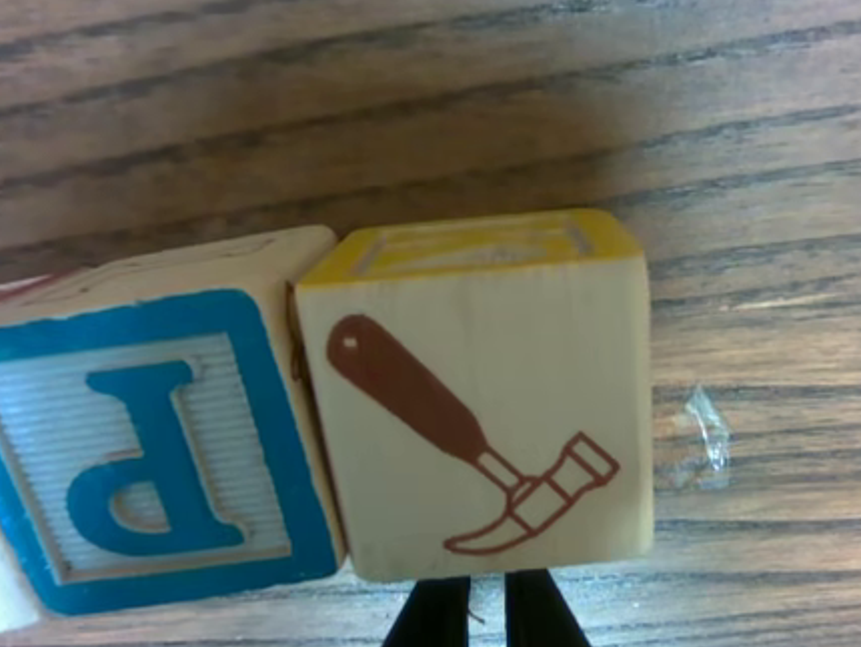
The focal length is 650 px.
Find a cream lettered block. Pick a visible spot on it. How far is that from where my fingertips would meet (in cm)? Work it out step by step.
Where the fingertips would meet: pixel (507, 588), depth ≈ 9.5 cm
Cream lettered block: pixel (477, 315), depth ≈ 5.4 cm
Forward = object depth - fingertip depth = 5.4 - 9.5 = -4.1 cm
Right of the fingertips ≈ -0.2 cm
Down from the fingertips ≈ -3.8 cm
Straight-line distance = sqrt(forward^2 + right^2 + down^2) = sqrt((-4.1)^2 + (-0.2)^2 + (-3.8)^2) = 5.6 cm
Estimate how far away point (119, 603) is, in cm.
6.3
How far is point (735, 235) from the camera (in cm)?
8.4
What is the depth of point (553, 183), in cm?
8.1
